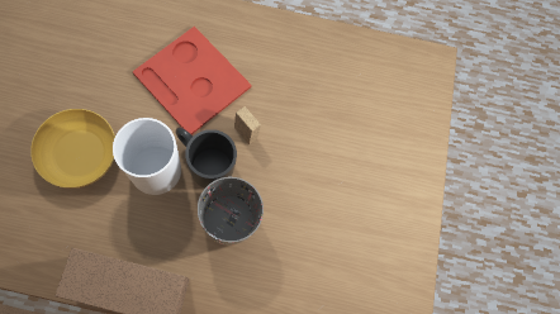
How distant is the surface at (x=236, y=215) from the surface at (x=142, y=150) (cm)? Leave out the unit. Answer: 18.0
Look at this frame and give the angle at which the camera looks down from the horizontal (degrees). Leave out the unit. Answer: 71
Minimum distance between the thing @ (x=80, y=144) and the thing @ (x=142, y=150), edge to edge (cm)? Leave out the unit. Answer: 1.9
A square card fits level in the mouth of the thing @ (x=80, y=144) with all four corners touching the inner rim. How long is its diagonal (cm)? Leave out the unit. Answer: 12.2
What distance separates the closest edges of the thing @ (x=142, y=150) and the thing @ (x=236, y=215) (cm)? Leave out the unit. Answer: 5.4
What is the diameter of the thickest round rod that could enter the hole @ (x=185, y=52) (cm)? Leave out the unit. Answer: 4.2
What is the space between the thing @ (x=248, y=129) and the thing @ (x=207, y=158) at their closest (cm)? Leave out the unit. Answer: 3.5
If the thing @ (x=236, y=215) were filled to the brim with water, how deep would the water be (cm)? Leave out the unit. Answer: 8.9
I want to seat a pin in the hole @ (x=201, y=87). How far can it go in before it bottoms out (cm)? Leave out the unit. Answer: 0.6
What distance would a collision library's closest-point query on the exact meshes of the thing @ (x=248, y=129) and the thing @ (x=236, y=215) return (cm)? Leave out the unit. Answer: 8.2
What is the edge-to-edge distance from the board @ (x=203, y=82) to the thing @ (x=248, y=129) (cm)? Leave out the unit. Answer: 3.5
